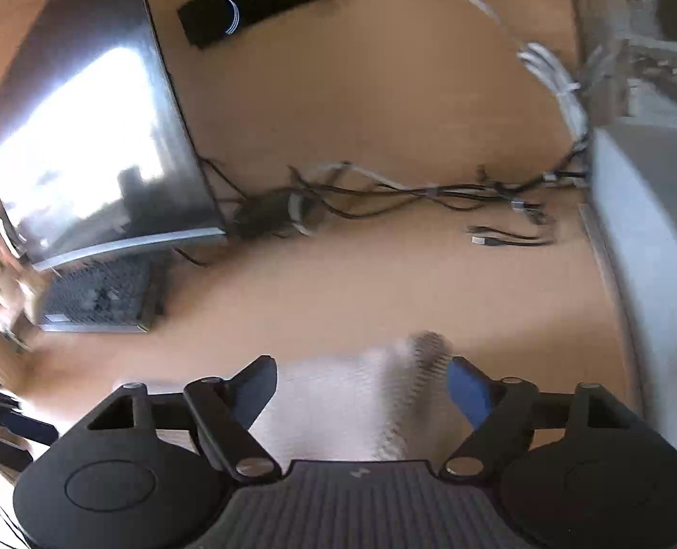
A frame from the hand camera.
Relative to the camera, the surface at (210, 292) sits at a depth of 379 mm.
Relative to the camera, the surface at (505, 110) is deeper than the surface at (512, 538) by 317 mm.
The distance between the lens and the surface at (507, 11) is 266 mm.
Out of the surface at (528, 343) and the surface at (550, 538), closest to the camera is the surface at (550, 538).
